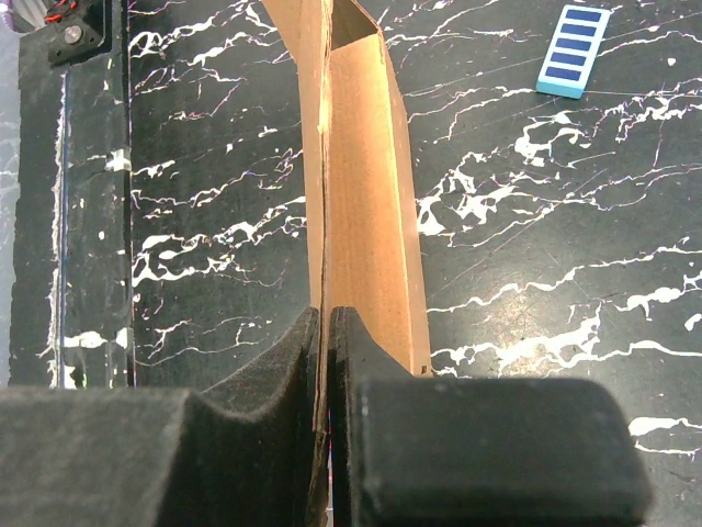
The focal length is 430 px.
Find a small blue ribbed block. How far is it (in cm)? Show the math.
Pixel: (581, 26)
Endpoints: (551, 43), (594, 58)
Apparent size = √((594 − 551)² + (58 − 43)²) = 46 px
Actual size ≈ 2.9 cm
Depth = focal length × actual size / apparent size = 430 × 2.9 / 46 = 27.1 cm
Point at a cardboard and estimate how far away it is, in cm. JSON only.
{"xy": [359, 187], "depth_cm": 21.5}
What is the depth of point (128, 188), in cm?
37.2
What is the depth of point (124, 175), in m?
0.38
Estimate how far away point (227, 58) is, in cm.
37.1
